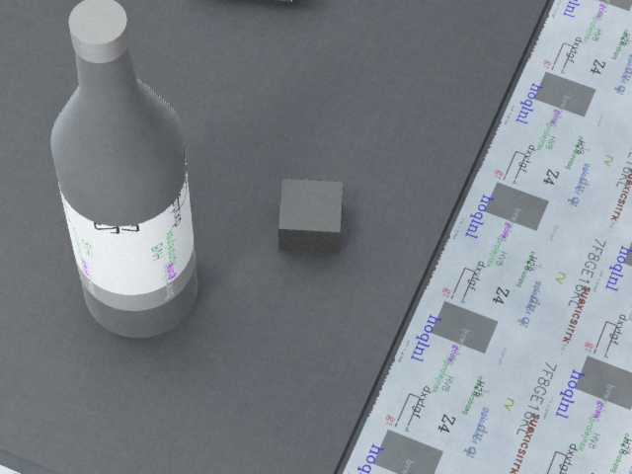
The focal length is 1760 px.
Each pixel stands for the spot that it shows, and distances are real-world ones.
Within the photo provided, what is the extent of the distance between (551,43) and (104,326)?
113.5 centimetres

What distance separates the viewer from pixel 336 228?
116.3 centimetres

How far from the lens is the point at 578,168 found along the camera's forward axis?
81.93 inches

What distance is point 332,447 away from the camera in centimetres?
112.1

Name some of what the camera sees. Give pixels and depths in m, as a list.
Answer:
- block (310, 215): 1.168 m

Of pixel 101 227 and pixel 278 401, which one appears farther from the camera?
pixel 278 401

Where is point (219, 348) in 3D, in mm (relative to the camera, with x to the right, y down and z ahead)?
(-63, 73, 1154)

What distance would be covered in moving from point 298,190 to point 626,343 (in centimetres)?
88.5

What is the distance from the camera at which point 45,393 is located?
44.77 inches

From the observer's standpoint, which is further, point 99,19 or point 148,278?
point 148,278

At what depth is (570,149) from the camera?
2094mm

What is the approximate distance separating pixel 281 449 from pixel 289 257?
0.139 meters

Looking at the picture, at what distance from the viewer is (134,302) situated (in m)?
1.112

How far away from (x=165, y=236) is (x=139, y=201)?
2.14 inches

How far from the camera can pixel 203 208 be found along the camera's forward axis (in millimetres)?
1205

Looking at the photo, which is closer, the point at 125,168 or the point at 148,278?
the point at 125,168

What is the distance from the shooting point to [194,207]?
1.205 metres

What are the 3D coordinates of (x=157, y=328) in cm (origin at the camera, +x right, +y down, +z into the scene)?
(-10.4, 6.0, 115.0)
